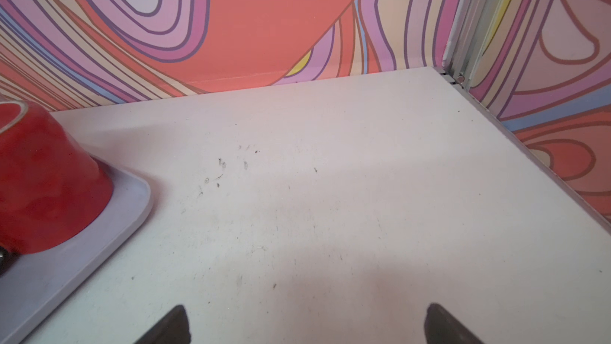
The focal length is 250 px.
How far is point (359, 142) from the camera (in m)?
0.27
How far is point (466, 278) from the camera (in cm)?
16.8
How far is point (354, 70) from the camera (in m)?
0.41
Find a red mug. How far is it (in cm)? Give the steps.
Location: (35, 188)
Endpoints: (36, 104), (36, 252)
Size in the image = 252 - 104 = 148 px
True size ≈ 10.9 cm
Distance from the camera = focal length * true size / size in the image = 250 * 10.9 / 148 = 18.4 cm
